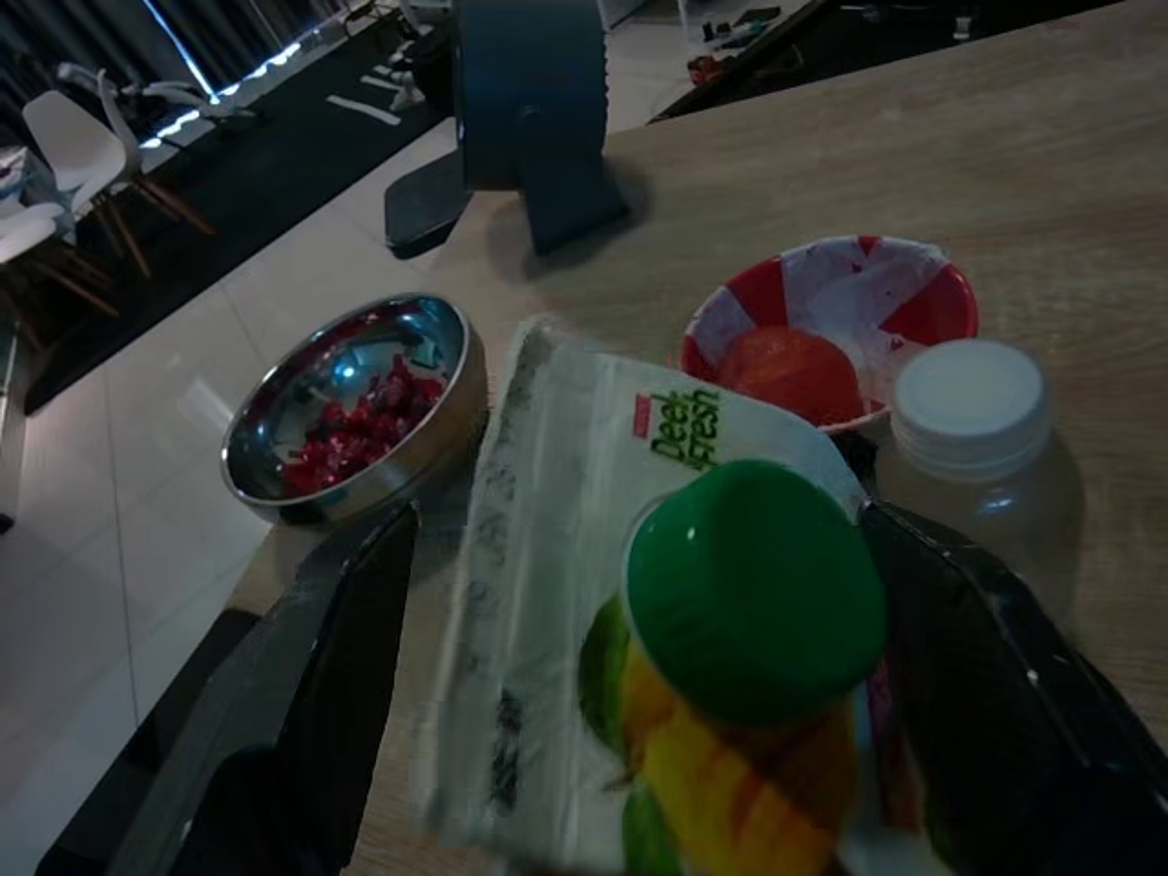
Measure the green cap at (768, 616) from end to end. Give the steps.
True span ≈ 2.8 cm
Edge pixels: (684, 487), (825, 705)
Span in pixels = sqrt((825 - 684)^2 + (705 - 487)^2) = 260 px
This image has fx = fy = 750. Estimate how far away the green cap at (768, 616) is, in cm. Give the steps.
Depth = focal length * true span / span in pixels = 750 * 2.8 / 260 = 8.1 cm
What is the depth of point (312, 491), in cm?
45.5
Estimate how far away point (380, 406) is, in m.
0.48
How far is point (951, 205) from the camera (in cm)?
44.8
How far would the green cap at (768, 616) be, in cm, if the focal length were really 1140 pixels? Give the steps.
Depth = focal length * true span / span in pixels = 1140 * 2.8 / 260 = 12.3 cm
